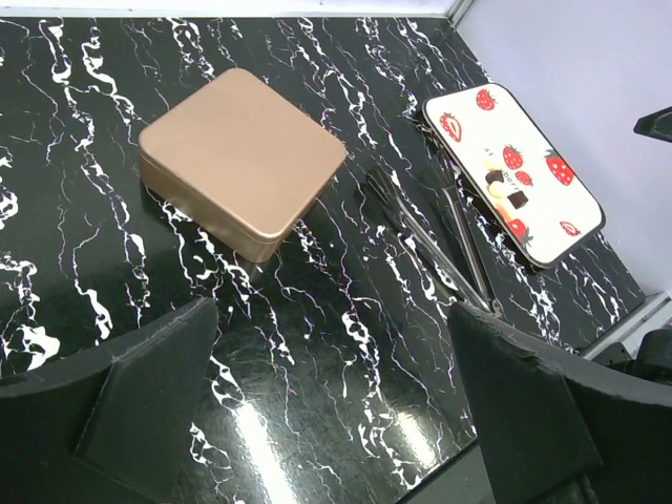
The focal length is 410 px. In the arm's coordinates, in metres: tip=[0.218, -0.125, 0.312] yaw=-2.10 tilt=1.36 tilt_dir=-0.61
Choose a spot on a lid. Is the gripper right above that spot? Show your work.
Lid: at (236, 142)
Where the gripper would land: (222, 408)
Error right in the image ≈ -0.030 m (measured in the arm's xy plane; from this camera angle, the point appears right of the landing spot)
Error up in the image ≈ 0.273 m
Image right, in the arm's axes = (cos(yaw), sin(yaw)) = (cos(-2.10), sin(-2.10)) = (-0.505, -0.863)
Image up, in the arm's axes = (-sin(yaw), cos(yaw)) = (0.863, -0.505)
Move = error right · image right + error up · image up = -0.030 · (-0.505, -0.863) + 0.273 · (0.863, -0.505) = (0.251, -0.112) m
New position = tip + move = (0.218, -0.125) + (0.251, -0.112) = (0.469, -0.237) m
Distance to move = √(0.251² + (-0.112)²) = 0.275 m
Lined up (within 0.02 m)? 0.275 ≥ 0.02, so no
